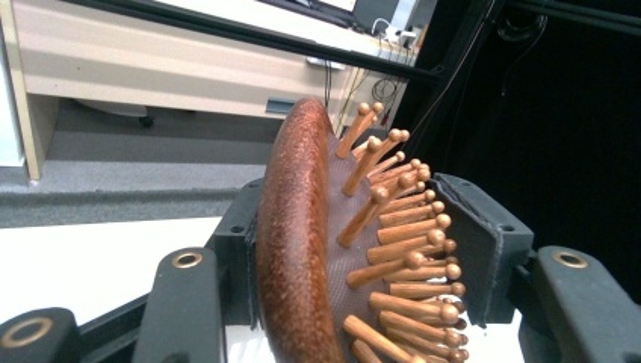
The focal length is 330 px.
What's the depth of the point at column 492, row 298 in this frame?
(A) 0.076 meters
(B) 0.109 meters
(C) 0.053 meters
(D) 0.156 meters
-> (A)
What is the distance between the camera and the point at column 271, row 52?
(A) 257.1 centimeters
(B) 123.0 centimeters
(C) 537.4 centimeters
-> (B)
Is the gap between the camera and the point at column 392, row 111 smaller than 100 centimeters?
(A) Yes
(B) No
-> (B)
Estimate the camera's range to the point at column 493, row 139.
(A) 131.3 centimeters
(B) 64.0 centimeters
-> (A)
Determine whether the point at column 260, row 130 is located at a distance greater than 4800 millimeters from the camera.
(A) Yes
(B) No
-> (B)
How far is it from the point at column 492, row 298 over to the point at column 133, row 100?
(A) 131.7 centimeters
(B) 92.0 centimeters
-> (A)
